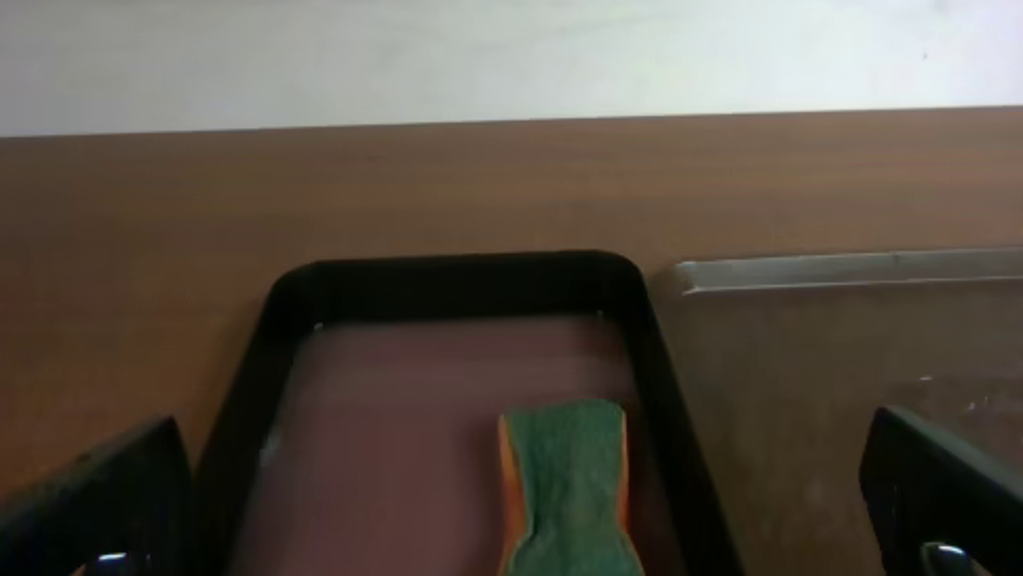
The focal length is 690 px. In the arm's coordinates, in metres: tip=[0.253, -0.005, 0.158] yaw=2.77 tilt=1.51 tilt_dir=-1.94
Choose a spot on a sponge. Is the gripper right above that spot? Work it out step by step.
Sponge: pixel (564, 439)
Spot straight below the gripper: below the picture
Gap right in the picture ≈ 0.012 m
Gap up in the picture ≈ 0.128 m
Picture right, in the arm's axes = (cos(yaw), sin(yaw)) = (cos(2.77), sin(2.77)) = (-0.932, 0.363)
Picture up, in the arm's axes = (-sin(yaw), cos(yaw)) = (-0.363, -0.932)
Move = gap right · picture right + gap up · picture up = 0.012 · (-0.932, 0.363) + 0.128 · (-0.363, -0.932) = (-0.058, -0.115) m
Goal = tip + move = (0.253, -0.005) + (-0.058, -0.115) = (0.195, -0.120) m
Distance to move = √((-0.058)² + (-0.115)²) = 0.129 m
Lined up (within 0.02 m)? 0.129 ≥ 0.02, so no
